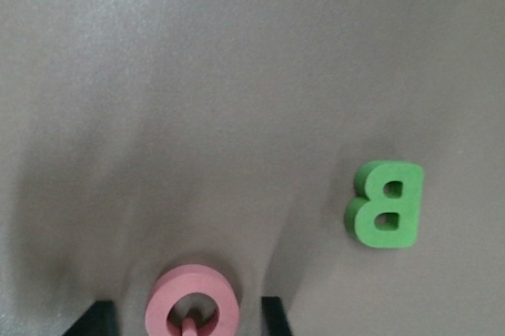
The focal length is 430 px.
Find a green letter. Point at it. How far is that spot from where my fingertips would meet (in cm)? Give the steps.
Where the fingertips would meet: pixel (186, 316), depth ≈ 16.4 cm
Green letter: pixel (383, 214), depth ≈ 15.9 cm
Forward = object depth - fingertip depth = 15.9 - 16.4 = -0.5 cm
Right of the fingertips ≈ 7.4 cm
Down from the fingertips ≈ -4.0 cm
Straight-line distance = √(forward² + right² + down²) = √((-0.5)² + 7.4² + (-4.0)²) = 8.4 cm
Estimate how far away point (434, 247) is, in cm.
16.8
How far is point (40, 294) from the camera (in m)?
0.147
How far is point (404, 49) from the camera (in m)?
0.155
